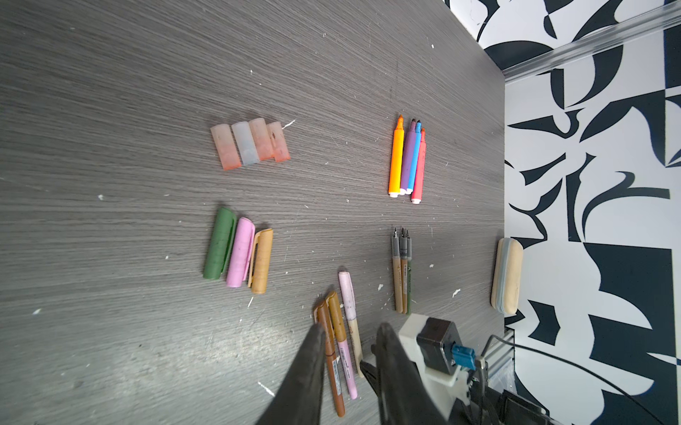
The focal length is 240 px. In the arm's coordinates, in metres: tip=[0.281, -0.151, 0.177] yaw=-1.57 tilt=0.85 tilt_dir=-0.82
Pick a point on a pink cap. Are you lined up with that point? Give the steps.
Pink cap: at (237, 272)
Going straight down, the gripper lands at: (235, 275)
Error right in the picture ≈ 0.002 m
Error up in the picture ≈ 0.002 m
Picture right, in the arm's axes = (cos(yaw), sin(yaw)) = (cos(-1.57), sin(-1.57)) = (0.001, -1.000)
Picture up, in the arm's axes = (-sin(yaw), cos(yaw)) = (1.000, 0.001)
Move = error right × picture right + error up × picture up = 0.002 × (0.001, -1.000) + 0.002 × (1.000, 0.001) = (0.002, -0.002) m
Goal = tip + move = (0.281, -0.151) + (0.002, -0.002) = (0.283, -0.153) m
Distance to move = √(0.002² + (-0.002)²) = 0.003 m
Lined up (within 0.02 m)? 0.003 < 0.02, so yes
